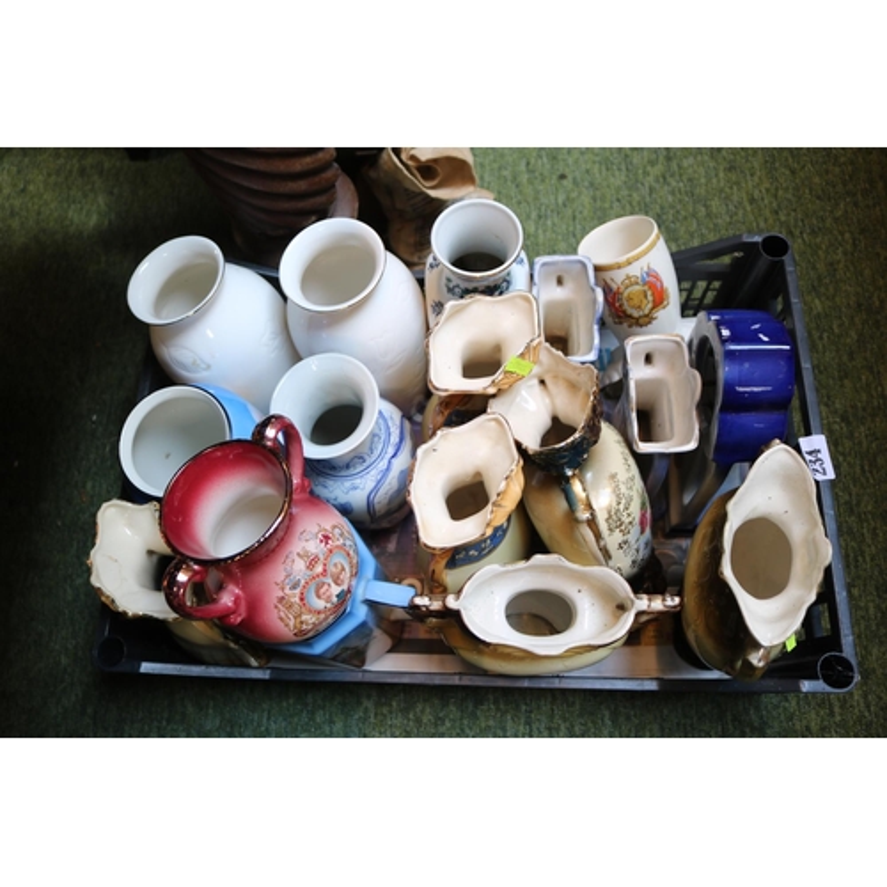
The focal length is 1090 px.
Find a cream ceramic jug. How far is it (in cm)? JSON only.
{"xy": [754, 566], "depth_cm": 80.9}
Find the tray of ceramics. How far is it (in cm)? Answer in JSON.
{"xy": [660, 573], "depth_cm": 86.9}
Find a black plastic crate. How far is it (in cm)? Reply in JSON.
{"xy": [643, 648], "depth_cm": 88.4}
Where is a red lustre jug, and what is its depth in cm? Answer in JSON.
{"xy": [256, 540], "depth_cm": 72.0}
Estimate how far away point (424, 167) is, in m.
1.059
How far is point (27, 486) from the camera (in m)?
1.094
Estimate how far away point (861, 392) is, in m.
1.078
